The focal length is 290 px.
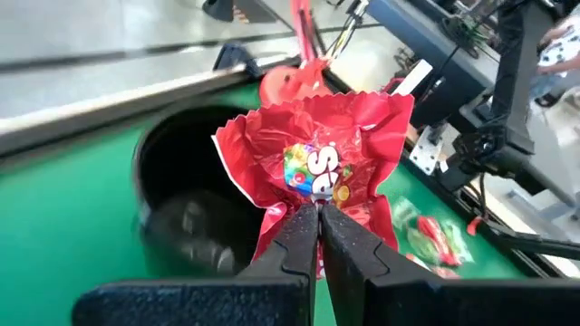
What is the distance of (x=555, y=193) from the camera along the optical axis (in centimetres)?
74.7

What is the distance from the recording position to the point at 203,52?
201.8 cm

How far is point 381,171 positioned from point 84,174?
27.1 cm

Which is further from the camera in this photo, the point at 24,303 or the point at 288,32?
the point at 288,32

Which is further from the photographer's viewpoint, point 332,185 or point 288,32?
point 288,32

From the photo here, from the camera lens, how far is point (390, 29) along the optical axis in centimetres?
81.8

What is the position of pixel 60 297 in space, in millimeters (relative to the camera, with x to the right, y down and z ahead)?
(-166, 94, 207)

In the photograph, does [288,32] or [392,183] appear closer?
[392,183]

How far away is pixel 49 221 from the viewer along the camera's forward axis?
0.763 ft

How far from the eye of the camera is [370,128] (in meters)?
0.12

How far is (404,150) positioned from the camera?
1.846 feet

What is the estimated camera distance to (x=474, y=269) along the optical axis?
45.1 centimetres

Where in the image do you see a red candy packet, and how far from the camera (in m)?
(317,154), 0.121 m

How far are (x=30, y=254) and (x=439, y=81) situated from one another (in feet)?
2.83

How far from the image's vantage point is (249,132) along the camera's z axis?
0.13m

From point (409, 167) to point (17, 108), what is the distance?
1.47m

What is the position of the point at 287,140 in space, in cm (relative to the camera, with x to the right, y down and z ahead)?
(-0.2, -1.1, 12.5)

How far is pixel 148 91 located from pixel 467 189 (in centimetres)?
56.1
